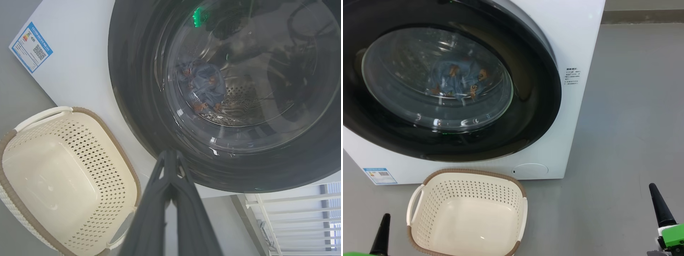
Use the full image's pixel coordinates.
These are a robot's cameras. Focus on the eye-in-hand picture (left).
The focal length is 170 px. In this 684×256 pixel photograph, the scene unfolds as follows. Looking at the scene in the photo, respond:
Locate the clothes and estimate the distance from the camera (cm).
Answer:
[205,84], 39.6 cm

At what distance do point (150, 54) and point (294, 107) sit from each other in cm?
29.8

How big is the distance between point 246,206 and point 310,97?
1.30m

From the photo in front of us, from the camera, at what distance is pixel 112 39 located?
11.13 inches

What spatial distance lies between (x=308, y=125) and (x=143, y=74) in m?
0.32

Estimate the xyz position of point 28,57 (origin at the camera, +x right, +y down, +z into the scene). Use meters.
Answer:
(-0.324, -0.159, 0.385)

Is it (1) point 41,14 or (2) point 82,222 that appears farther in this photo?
(2) point 82,222

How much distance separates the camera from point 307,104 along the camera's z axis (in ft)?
1.02

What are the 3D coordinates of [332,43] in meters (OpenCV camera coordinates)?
(0.250, -0.131, 0.245)

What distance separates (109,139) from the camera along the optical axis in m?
0.43

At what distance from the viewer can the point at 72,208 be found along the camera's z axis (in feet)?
1.44

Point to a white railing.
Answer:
(303, 220)

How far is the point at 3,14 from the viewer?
15.91 inches

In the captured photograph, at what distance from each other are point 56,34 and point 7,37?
0.610 feet

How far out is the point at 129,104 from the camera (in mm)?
348

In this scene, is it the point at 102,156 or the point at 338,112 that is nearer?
the point at 338,112

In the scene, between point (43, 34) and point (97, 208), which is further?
point (97, 208)

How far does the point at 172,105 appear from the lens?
1.224 ft

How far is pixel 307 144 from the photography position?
31.0 cm
